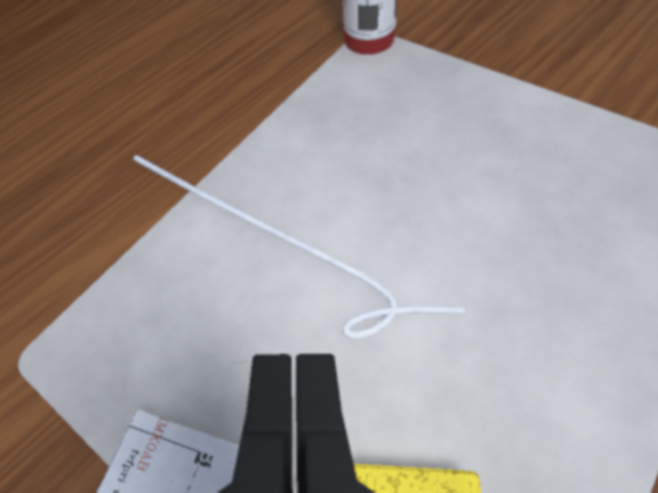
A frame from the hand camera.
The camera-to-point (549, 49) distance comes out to 41 cm.
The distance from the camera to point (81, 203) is 35 cm.
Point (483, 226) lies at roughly 32 cm from the camera.
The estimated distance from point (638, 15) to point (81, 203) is 47 cm.
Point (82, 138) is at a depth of 39 cm.
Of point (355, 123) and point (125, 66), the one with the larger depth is point (125, 66).
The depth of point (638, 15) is 42 cm.
